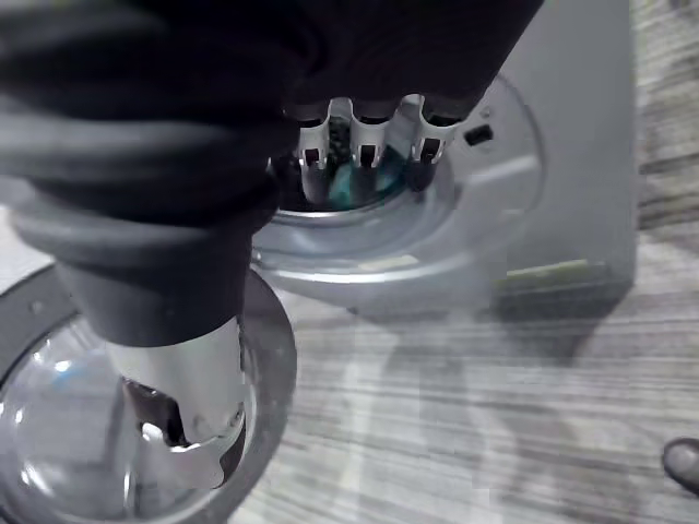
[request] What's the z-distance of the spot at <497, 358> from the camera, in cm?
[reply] approximately 57 centimeters
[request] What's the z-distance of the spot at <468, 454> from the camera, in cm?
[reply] approximately 55 centimeters
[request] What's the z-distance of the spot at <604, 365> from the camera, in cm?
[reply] approximately 49 centimeters
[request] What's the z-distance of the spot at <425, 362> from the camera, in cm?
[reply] approximately 63 centimeters
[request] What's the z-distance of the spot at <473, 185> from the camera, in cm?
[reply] approximately 32 centimeters
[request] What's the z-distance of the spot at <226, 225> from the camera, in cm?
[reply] approximately 6 centimeters
